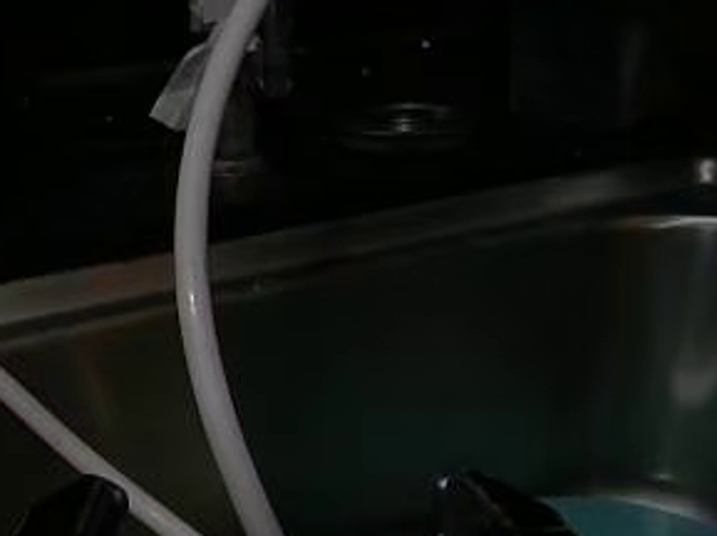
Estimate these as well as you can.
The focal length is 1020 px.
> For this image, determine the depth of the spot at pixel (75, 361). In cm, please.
Roughly 40.9 cm.
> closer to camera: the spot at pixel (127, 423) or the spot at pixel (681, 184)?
The spot at pixel (127, 423) is closer to the camera.
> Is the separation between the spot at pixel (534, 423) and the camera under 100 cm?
Yep.
